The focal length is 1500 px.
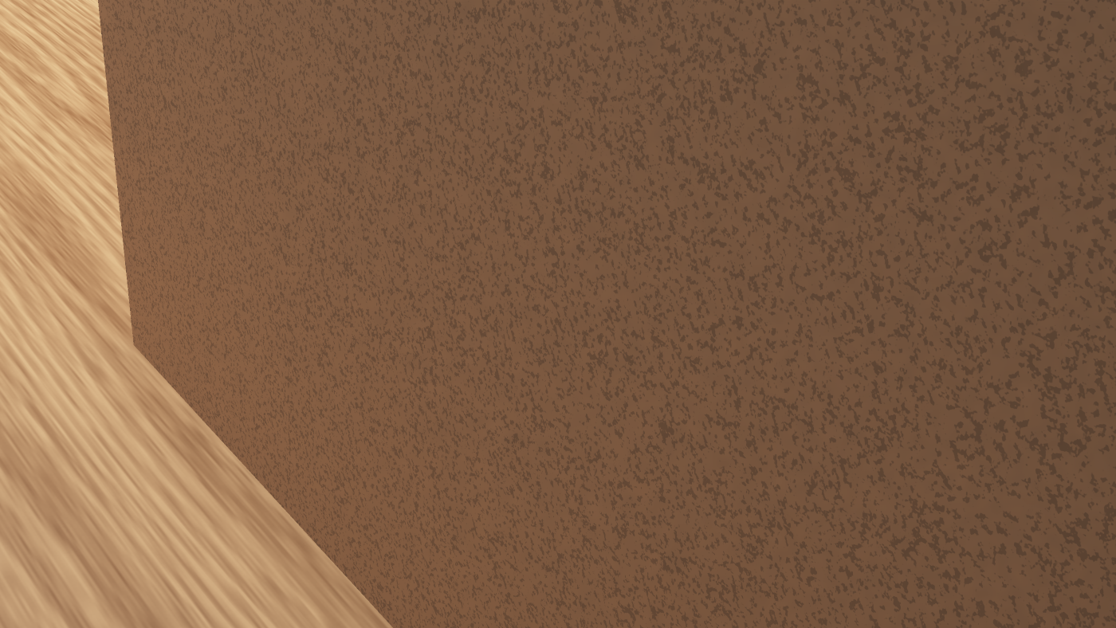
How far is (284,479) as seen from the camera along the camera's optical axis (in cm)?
28.0

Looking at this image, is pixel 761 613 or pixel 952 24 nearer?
pixel 952 24

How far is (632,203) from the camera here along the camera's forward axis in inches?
6.66

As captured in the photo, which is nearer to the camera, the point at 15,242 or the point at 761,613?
the point at 761,613

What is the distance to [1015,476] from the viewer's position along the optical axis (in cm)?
13.2

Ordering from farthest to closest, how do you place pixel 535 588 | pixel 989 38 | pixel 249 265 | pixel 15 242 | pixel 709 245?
pixel 15 242 → pixel 249 265 → pixel 535 588 → pixel 709 245 → pixel 989 38

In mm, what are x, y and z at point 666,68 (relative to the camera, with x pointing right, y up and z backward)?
(11, 26, -158)

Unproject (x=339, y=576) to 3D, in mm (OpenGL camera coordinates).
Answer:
(-39, -47, -267)

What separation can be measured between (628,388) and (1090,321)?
6.7 cm

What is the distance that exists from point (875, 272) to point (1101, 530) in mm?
31

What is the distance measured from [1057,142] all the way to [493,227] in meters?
0.090

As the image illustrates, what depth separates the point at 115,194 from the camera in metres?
0.411

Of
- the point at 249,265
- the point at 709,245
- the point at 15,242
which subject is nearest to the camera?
the point at 709,245

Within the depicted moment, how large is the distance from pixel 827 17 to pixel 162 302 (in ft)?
0.682

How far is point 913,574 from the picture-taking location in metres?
0.146

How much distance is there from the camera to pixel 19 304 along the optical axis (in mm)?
352

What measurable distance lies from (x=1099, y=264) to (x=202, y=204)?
0.195 metres

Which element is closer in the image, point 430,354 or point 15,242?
point 430,354

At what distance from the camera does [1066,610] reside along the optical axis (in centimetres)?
13.1

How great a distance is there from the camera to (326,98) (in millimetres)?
227

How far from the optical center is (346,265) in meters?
0.235

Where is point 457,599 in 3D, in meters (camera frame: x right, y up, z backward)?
(-0.015, -0.044, -0.231)
